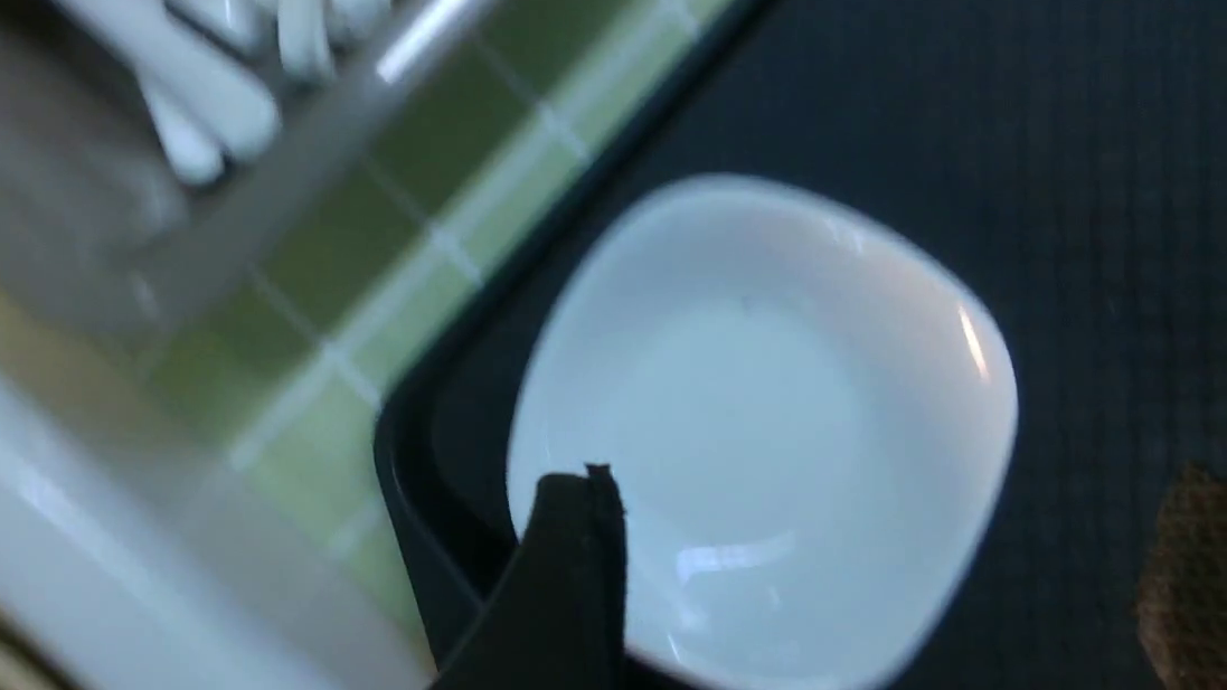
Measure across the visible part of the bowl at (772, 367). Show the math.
Physical size ≈ 13.4 cm
Edge pixels: (542, 333), (975, 549)
Size in pixels = √((975 - 542)² + (549 - 333)²) = 484 px
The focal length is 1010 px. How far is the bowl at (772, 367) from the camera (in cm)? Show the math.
Distance from the camera = focal length × physical size / size in pixels = 1010 × 13.4 / 484 = 28.0 cm
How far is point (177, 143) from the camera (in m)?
0.262
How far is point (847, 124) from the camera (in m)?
0.295
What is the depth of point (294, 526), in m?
0.298
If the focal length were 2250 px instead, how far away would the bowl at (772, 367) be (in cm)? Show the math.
Distance from the camera = focal length × physical size / size in pixels = 2250 × 13.4 / 484 = 62.3 cm
